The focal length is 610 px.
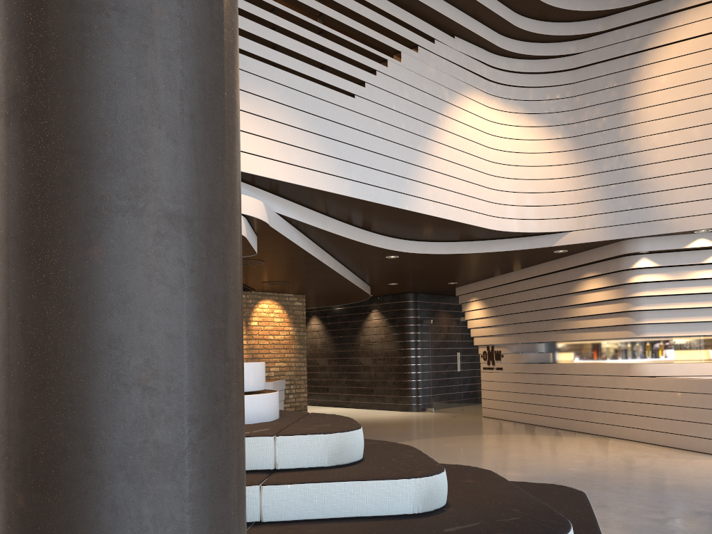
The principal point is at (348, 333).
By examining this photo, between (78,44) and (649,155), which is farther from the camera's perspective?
(649,155)

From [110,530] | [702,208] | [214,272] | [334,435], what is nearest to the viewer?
[110,530]

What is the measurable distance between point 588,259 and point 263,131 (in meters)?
5.33

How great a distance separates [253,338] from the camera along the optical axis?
447 inches

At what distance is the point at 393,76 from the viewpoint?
22.1ft

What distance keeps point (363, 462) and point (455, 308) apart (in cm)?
1053

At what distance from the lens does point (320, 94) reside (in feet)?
19.5

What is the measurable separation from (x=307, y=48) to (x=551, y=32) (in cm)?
389

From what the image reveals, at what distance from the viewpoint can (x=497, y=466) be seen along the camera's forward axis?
6.92 m

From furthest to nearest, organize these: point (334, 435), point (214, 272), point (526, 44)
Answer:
point (526, 44)
point (334, 435)
point (214, 272)

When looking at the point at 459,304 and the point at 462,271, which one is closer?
the point at 462,271

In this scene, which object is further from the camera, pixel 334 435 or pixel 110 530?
pixel 334 435

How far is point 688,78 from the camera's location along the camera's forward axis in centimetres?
745

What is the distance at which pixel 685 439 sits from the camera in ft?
25.3

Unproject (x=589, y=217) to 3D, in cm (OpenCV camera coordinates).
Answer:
(316, -151, 804)

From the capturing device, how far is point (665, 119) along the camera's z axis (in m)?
7.59

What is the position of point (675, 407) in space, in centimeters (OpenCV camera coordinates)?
(419, 95, 786)

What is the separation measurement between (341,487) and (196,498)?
1.89 meters

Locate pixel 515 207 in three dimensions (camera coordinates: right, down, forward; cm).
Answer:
(222, -168, 817)

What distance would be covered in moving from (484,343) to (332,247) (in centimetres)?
527

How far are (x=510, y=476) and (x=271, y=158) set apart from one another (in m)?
3.94

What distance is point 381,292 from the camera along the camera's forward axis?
542 inches

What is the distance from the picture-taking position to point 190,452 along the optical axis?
0.87 m
